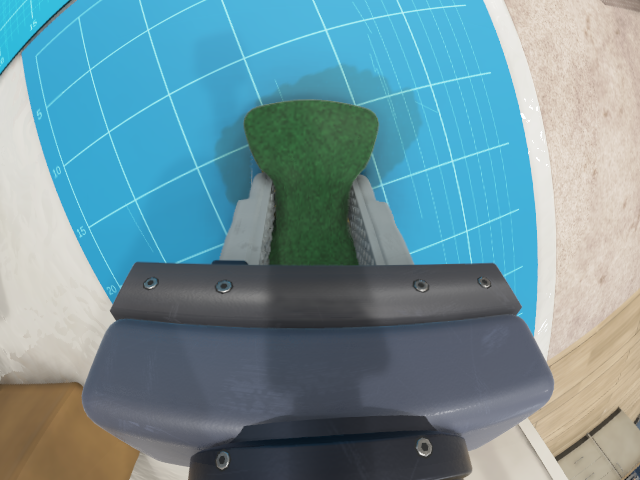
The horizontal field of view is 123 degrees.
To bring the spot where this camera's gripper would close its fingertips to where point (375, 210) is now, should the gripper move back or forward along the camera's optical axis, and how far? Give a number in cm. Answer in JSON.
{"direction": "back", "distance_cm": 3.5}

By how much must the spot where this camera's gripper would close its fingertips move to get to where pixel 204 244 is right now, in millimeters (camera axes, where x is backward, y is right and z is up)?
(-19, -69, -31)

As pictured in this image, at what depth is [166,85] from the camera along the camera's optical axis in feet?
0.480

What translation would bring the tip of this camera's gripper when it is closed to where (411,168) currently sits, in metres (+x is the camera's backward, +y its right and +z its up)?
(-0.012, 0.061, 0.016)

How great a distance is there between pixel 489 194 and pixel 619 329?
8.303 feet

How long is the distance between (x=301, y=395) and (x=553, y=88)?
1371 millimetres

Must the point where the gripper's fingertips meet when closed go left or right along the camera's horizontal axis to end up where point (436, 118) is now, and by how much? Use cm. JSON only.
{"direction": "right", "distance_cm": 7.7}

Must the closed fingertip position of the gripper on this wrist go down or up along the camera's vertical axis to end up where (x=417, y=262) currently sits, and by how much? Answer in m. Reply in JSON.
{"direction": "down", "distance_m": 0.043}

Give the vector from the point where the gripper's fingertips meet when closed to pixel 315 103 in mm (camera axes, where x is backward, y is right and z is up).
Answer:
(33, 3, 35)

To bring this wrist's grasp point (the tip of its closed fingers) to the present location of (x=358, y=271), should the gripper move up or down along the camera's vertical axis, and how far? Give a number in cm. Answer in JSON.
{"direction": "down", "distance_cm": 3.6}

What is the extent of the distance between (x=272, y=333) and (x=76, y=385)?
1.079ft

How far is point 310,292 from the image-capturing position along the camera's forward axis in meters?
0.071

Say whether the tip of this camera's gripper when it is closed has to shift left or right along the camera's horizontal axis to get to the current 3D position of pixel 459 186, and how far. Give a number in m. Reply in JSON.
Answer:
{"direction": "right", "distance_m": 0.096}

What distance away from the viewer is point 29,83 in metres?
0.128

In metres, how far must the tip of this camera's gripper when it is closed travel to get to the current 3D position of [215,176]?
0.058

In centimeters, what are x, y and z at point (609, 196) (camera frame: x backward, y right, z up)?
(-99.3, 146.7, 22.0)

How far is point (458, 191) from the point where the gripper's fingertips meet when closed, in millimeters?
97

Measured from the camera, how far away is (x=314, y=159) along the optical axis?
5.39 inches

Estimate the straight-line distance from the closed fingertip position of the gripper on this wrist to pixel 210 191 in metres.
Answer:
0.062

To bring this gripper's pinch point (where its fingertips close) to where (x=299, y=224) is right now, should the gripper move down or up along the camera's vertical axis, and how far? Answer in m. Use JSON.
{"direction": "down", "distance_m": 0.020}
